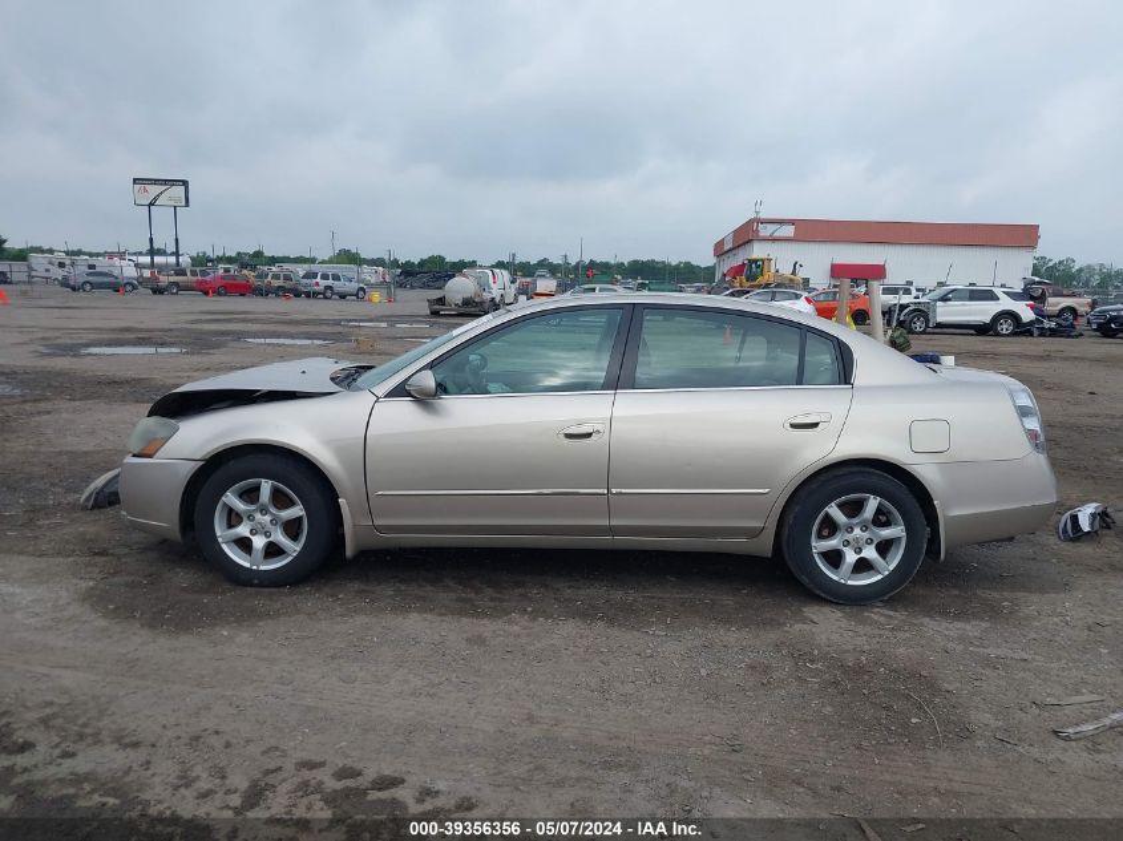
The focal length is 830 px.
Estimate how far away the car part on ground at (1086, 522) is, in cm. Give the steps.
Edge pixels: (1057, 533), (1112, 514)
Real size ≈ 37.4 cm
Apparent size = √((1112 - 1057)² + (533 - 514)²) = 58 px
Depth = focal length · real size / apparent size = 830 · 37.4 / 58 = 535.2 cm
